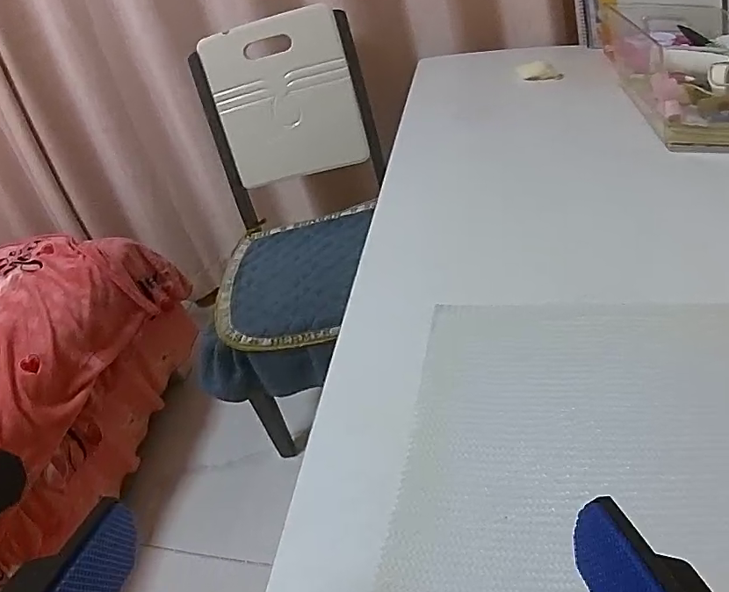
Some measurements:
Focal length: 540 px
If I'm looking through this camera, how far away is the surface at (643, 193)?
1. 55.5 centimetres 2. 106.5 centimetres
1
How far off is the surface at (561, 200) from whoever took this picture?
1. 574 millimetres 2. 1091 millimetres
1
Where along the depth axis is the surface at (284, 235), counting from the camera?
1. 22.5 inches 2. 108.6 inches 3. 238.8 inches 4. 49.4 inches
4
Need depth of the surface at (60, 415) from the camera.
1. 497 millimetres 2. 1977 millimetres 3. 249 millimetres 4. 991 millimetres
4
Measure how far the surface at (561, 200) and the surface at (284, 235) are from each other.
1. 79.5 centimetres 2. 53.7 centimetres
1
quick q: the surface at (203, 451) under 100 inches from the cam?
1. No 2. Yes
2
